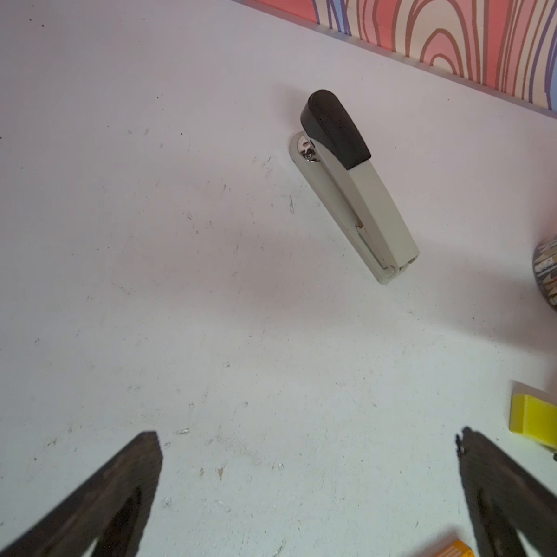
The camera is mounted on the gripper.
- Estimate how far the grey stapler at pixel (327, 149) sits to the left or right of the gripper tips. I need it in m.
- 0.016 m right
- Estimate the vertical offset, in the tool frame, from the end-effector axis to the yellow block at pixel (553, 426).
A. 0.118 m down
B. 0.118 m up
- A
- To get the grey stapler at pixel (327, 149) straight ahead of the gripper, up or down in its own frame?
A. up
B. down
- A
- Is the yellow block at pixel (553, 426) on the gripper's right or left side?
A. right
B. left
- A
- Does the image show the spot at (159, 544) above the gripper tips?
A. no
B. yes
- A
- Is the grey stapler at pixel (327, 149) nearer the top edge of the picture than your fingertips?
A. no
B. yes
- B
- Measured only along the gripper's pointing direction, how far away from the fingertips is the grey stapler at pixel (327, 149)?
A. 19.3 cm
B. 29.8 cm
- A
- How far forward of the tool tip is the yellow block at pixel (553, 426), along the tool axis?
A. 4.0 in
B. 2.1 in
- A
